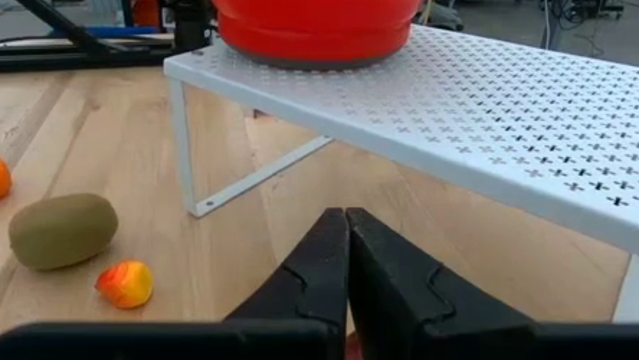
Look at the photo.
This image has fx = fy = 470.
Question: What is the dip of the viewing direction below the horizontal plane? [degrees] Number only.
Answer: 33

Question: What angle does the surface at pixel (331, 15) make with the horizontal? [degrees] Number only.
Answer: 65

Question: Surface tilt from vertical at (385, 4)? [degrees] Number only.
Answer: 26

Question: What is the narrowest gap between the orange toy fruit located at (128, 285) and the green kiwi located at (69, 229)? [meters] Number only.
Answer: 0.03

